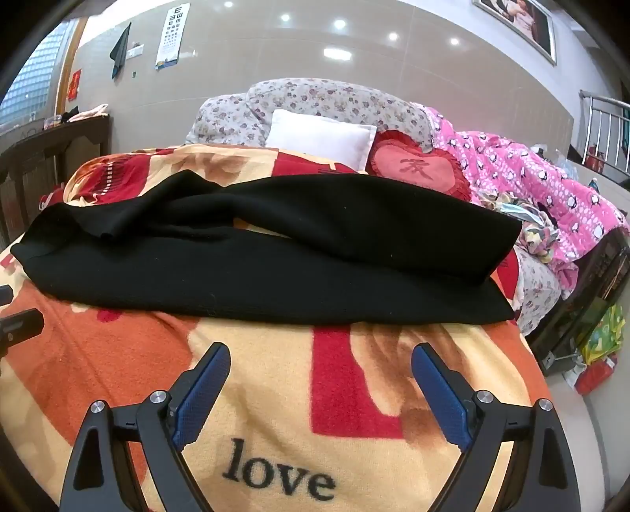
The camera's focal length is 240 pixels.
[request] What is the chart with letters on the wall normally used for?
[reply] Testing eyesight
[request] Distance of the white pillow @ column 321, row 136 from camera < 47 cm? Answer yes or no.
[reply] No
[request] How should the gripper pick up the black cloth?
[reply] Pinch a raised fold of the cloth gently and lift slowly, without catching the blanket underneath.
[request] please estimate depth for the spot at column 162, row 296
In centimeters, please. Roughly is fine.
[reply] 16
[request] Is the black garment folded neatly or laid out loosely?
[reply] It is laid out loosely across the blanket.
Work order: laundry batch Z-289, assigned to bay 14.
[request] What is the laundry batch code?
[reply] Z-289
